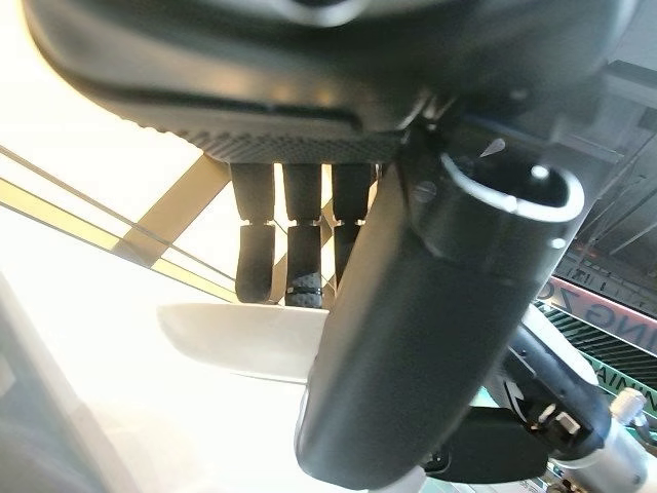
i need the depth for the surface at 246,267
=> 135 mm.
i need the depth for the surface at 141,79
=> 47 mm.
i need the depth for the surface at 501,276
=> 51 mm.
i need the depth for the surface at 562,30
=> 42 mm.
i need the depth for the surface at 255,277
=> 134 mm.
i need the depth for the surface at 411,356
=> 59 mm.
